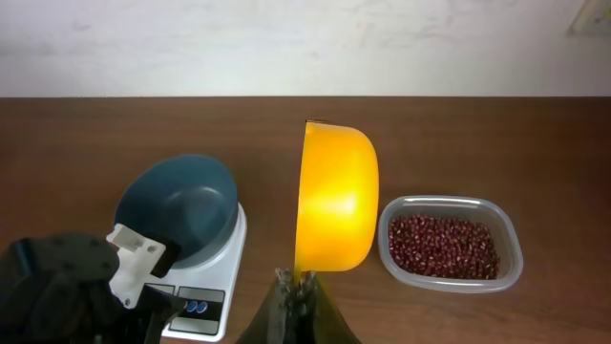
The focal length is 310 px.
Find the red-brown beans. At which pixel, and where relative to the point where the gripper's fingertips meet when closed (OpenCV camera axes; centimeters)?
[444,246], offset (18.4, 6.2, 30.6)

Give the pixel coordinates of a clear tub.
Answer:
(512, 258)

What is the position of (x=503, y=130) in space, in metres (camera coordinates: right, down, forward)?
(0.366, -0.075, 0.561)

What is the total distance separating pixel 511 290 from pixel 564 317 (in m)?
0.06

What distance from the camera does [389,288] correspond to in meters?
0.42

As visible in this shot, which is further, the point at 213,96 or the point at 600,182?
the point at 213,96

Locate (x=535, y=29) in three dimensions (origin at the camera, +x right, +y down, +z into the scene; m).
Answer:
(0.378, -0.231, 0.499)

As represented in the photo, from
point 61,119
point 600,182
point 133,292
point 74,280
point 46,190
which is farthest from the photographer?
point 61,119

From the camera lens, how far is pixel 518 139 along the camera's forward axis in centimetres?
54.6

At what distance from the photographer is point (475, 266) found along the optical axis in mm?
386

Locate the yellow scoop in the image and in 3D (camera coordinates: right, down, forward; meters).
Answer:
[333,195], at (0.010, 0.008, 0.097)

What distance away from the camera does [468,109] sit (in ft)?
1.97

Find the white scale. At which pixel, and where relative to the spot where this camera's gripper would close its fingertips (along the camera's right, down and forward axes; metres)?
[229,268], offset (-0.103, 0.101, 0.340)

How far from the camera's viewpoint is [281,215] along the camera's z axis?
50.3 cm

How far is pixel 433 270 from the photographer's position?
38.4 cm

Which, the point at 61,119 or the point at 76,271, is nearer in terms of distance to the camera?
the point at 76,271

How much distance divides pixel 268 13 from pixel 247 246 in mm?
392

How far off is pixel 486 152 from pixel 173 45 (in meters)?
0.62

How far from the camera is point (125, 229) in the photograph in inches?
13.03

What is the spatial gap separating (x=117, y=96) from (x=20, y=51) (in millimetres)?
197

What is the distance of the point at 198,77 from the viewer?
2.184 feet
